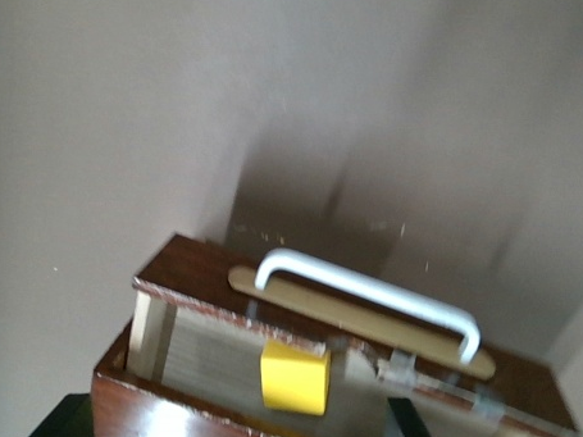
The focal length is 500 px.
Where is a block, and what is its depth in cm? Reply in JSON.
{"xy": [292, 378], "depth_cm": 38.1}
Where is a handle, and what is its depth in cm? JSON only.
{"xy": [376, 296], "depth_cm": 35.4}
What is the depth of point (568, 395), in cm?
53.1
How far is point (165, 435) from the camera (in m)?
0.394
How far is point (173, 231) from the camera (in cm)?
54.6
